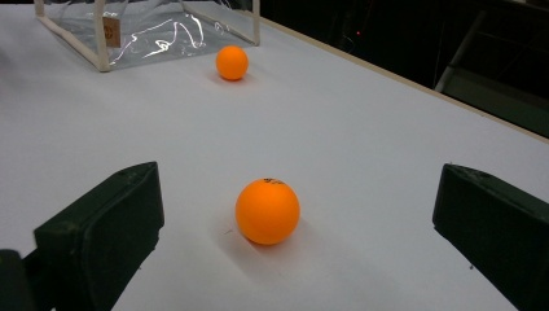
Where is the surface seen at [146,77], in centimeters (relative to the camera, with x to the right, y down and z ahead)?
(-14.8, -9.1, 32.7)

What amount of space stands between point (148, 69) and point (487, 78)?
5.260ft

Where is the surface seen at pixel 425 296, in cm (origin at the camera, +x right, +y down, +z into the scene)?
(9.2, 8.6, 17.0)

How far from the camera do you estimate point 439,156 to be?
11.56 inches

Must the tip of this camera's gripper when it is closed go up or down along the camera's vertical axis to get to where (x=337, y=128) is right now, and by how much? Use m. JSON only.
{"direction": "up", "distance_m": 0.035}

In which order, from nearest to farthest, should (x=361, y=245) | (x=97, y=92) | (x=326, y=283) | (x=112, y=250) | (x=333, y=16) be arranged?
(x=112, y=250) → (x=326, y=283) → (x=361, y=245) → (x=97, y=92) → (x=333, y=16)

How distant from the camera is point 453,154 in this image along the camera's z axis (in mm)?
302

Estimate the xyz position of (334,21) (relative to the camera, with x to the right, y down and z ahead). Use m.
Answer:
(0.367, -0.809, 1.698)

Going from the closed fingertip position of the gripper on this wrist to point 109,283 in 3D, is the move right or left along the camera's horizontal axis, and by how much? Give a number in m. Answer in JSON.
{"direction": "left", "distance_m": 0.045}

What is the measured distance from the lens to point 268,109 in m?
0.31

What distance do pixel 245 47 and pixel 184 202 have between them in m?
0.33

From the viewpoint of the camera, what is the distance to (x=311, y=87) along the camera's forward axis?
0.38m

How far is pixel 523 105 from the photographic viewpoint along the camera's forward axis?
4.313ft

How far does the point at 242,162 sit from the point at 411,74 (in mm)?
1681

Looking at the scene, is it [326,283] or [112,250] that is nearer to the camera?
[112,250]

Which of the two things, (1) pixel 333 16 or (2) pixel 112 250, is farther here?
(1) pixel 333 16

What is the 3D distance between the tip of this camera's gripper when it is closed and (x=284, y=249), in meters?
0.09

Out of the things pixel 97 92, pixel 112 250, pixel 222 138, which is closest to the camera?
pixel 112 250

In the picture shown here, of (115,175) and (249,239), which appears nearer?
(115,175)

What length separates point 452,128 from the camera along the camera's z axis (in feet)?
1.14

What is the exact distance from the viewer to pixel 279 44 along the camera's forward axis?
0.49 meters

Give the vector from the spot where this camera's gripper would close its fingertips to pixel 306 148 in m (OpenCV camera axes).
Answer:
(0.022, -0.013, 0.154)

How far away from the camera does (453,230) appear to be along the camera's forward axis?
8.3 centimetres

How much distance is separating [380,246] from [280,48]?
381mm

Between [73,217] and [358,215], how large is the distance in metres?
0.19

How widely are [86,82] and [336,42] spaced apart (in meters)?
1.81

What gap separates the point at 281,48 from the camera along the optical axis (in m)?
0.48
